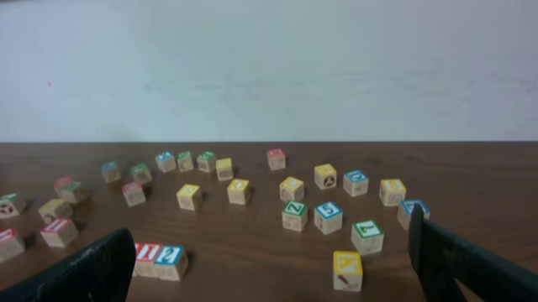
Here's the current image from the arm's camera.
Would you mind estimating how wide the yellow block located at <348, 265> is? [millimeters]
It's about 30 millimetres across.

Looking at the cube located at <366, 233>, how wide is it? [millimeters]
Something like 43 millimetres.

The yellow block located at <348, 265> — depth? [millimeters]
Depth: 311 millimetres.

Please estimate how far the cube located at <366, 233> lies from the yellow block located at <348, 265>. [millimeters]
Best guess: 58 millimetres.

